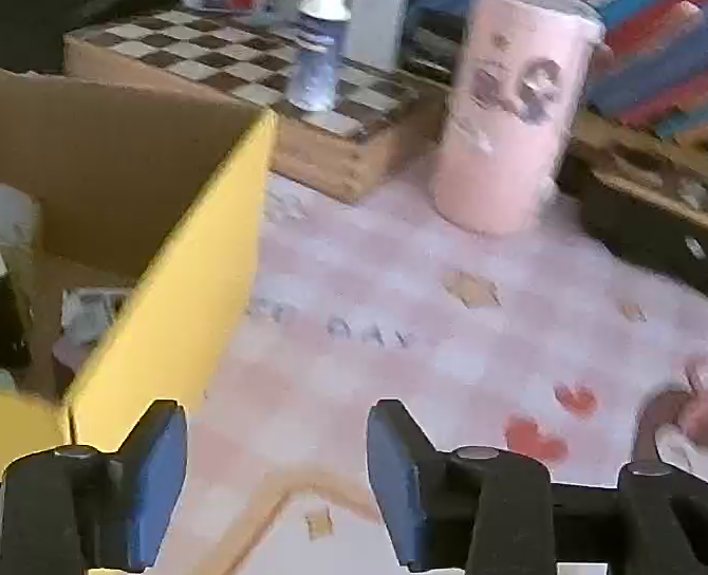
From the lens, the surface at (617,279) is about 525 mm away.
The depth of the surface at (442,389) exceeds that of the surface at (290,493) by 74 mm.
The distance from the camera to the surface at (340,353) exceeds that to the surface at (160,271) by 166 mm.
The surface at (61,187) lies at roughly 399 mm from the camera.
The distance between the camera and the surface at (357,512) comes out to 330 mm.
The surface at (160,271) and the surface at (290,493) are 132 mm apart.
